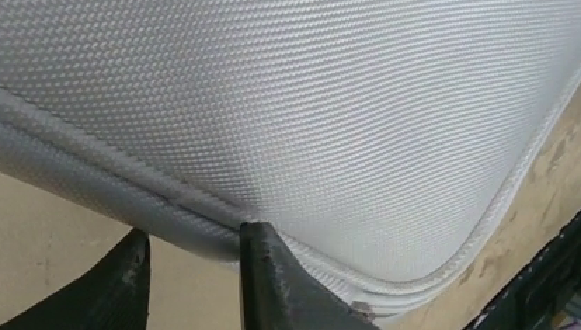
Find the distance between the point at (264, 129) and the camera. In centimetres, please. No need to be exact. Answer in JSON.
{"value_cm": 14}
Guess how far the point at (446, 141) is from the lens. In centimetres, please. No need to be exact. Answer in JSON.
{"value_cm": 19}
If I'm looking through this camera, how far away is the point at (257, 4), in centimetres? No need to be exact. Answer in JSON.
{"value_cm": 13}
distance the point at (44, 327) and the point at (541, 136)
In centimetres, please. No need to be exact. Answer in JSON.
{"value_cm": 20}
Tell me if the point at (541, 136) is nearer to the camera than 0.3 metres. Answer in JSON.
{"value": true}
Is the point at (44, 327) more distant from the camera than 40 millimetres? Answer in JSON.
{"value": true}
